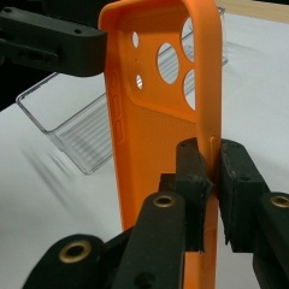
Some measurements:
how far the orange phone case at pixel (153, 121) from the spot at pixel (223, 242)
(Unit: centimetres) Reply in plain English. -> The straight-line distance between the orange phone case at pixel (153, 121) and the spot at pixel (223, 242) is 14.2 cm.
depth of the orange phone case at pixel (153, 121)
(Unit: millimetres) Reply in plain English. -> The depth of the orange phone case at pixel (153, 121) is 115 mm.
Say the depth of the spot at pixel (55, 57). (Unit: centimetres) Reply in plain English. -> The camera sees the spot at pixel (55, 57) at a depth of 10.4 cm.
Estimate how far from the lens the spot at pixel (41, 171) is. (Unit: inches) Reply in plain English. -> In this image, the depth of the spot at pixel (41, 171) is roughly 13.2 in.
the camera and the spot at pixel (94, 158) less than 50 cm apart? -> yep
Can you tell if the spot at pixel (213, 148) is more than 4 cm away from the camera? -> yep
